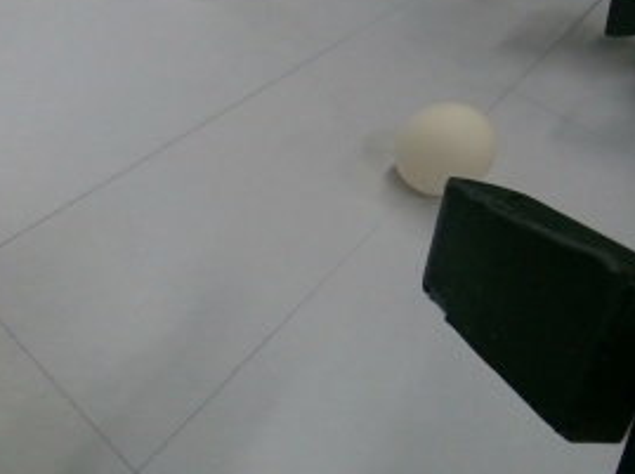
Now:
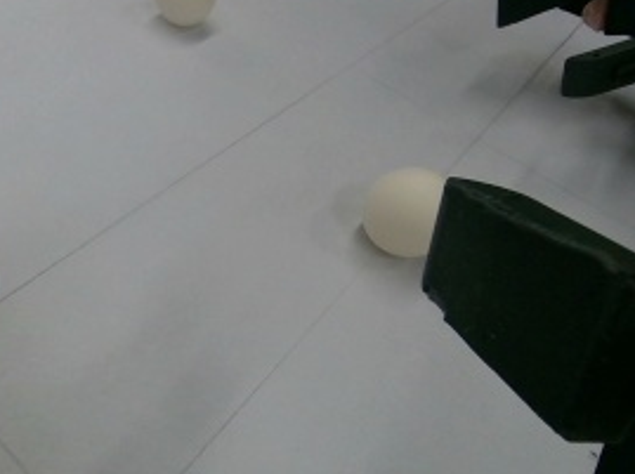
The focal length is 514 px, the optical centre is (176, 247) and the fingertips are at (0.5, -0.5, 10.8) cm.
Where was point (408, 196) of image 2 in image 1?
[446, 131]
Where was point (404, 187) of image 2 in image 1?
[442, 122]
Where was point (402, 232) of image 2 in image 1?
[438, 167]
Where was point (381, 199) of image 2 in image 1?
[417, 134]
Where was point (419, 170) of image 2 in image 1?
[457, 106]
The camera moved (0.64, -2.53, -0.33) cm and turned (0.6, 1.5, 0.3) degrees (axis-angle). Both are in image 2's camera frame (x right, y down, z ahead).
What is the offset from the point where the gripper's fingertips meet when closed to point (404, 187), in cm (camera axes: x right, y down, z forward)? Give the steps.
Match in image 1: (442, 122)
Lens distortion: small
With the camera's turn undone = (442, 122) rotated by (-0.6, -1.5, -0.3) degrees = (424, 128)
Shift in y = 128 − 187 = -59 px
Pixels from centre = 128 − 247 = -119 px
Depth = (focal length × move down − pixels from centre × move ahead) ÷ shift = (514 × (-2.53) − (-119) × (-0.33)) ÷ (-59) = (-1300.42 − 39.27) ÷ (-59) = -1339.69 ÷ (-59) = 22.7 cm
Right of the camera = (x − centre x) × depth ÷ focal length = (404 − 176) × 22.7 ÷ 514 = 10.1 cm
Down from the camera = (y − centre y) × depth ÷ focal length = (187 − 247) × 22.7 ÷ 514 = -2.6 cm
Offset = (right, down, depth) − fingertips = (10.1, -2.6, 22.7) − (0.5, -0.5, 10.8) = (9.6, -2.1, 11.9) cm
Between the fingers? no
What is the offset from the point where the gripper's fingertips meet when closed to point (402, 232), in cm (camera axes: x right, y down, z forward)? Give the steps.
Match in image 1: (438, 167)
Lens distortion: small
With the camera's turn undone = (438, 167) rotated by (-0.6, -1.5, -0.3) degrees = (420, 172)
Shift in y = 172 − 232 = -60 px
Pixels from centre = 172 − 247 = -75 px
Depth = (focal length × move down − pixels from centre × move ahead) ÷ shift = (514 × (-2.53) − (-75) × (-0.33)) ÷ (-60) = (-1300.42 − 24.75) ÷ (-60) = -1325.17 ÷ (-60) = 22.1 cm
Right of the camera = (x − centre x) × depth ÷ focal length = (402 − 176) × 22.1 ÷ 514 = 9.7 cm
Down from the camera = (y − centre y) × depth ÷ focal length = (232 − 247) × 22.1 ÷ 514 = -0.6 cm
Offset = (right, down, depth) − fingertips = (9.7, -0.6, 22.1) − (0.5, -0.5, 10.8) = (9.2, -0.1, 11.3) cm
Between the fingers? no
